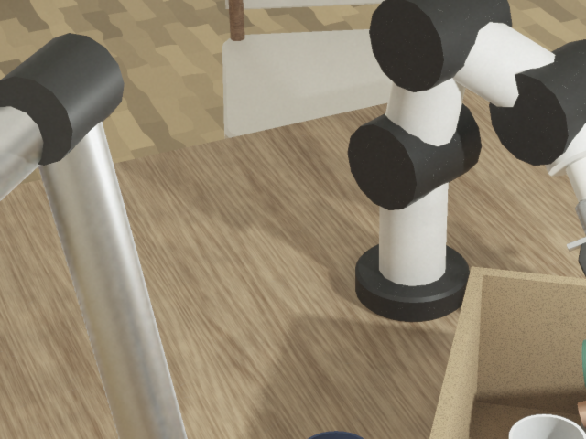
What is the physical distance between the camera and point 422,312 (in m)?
1.746

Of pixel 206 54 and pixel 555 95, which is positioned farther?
pixel 206 54

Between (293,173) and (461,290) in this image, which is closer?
(461,290)

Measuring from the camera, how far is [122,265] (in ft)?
3.494

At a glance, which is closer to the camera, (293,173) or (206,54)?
(293,173)

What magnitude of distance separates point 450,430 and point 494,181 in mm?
721

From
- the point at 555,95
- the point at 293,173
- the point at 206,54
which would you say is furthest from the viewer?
the point at 206,54

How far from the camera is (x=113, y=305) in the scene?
1.074 m

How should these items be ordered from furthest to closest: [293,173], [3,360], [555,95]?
[293,173]
[3,360]
[555,95]

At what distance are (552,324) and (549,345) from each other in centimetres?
2.7

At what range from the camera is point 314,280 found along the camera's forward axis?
183.7 centimetres

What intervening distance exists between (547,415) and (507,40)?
39.9 cm

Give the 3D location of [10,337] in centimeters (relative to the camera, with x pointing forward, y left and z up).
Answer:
(175.3, 33.2, -13.8)

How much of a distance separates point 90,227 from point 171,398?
16.5cm

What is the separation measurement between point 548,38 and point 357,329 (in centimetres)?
230.4

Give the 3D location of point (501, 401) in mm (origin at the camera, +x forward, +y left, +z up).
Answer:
(1617, -225, -197)

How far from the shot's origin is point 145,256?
6.208 feet

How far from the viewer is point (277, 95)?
2.658 m

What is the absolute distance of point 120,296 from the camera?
1072 mm

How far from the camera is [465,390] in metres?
1.480

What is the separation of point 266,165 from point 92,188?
3.456 ft

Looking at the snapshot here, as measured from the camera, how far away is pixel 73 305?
1804mm

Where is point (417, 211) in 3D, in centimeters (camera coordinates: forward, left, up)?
(170.6, -14.2, 0.9)
